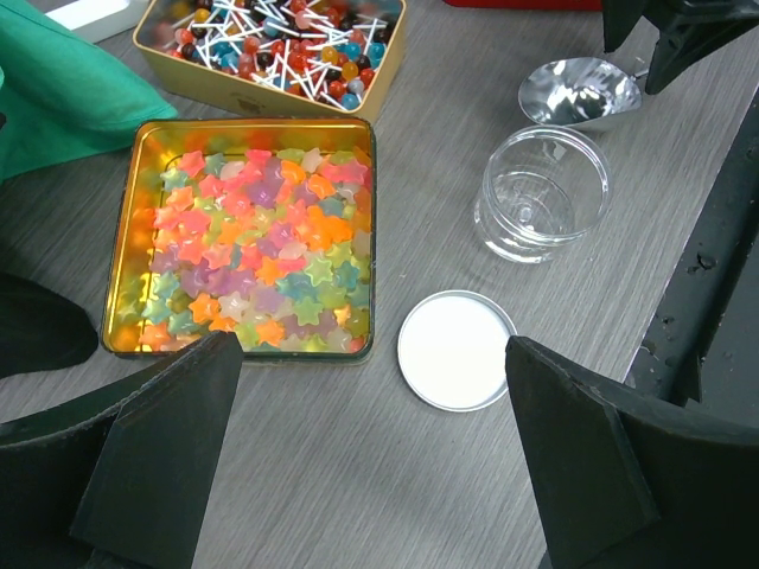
How far do the arm's fingertips sit from the gold tin at 161,141? Measure in centimetres. Answer: 28.4 centimeters
